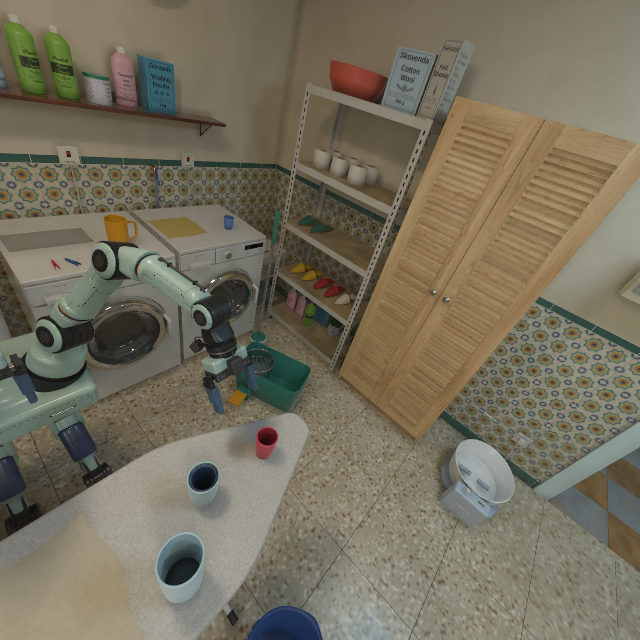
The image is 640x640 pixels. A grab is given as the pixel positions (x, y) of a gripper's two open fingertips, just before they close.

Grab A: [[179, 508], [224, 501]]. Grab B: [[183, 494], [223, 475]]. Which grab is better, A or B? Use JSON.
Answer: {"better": "B", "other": "slips"}

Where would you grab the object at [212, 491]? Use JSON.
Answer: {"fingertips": [[181, 486], [223, 479]]}

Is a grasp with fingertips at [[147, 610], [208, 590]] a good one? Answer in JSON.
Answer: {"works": false, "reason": "slips"}

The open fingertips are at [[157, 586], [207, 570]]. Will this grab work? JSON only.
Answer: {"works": true}

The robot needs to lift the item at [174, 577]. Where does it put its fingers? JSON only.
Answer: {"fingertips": [[157, 591], [207, 566]]}

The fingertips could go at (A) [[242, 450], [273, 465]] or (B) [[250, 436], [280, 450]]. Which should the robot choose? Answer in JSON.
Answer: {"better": "B", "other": "slips"}

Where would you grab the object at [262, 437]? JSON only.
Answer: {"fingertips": [[251, 439], [279, 445]]}

